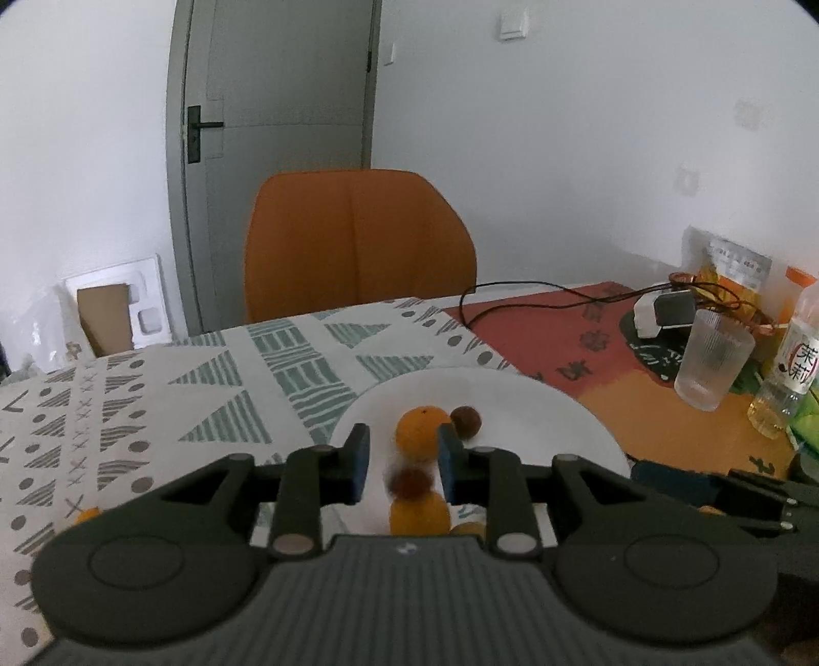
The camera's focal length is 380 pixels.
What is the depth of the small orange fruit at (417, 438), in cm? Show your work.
Physical size: about 4.0 cm
Edge pixels: (409, 458), (431, 406)
Size in the image = sqrt((431 - 409)^2 + (458 - 406)^2) = 56 px
Depth = focal length * physical size / size in the image = 380 * 4.0 / 56 = 27.1 cm
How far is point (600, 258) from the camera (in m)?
0.778
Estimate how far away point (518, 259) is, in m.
1.006
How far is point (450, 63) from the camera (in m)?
1.003
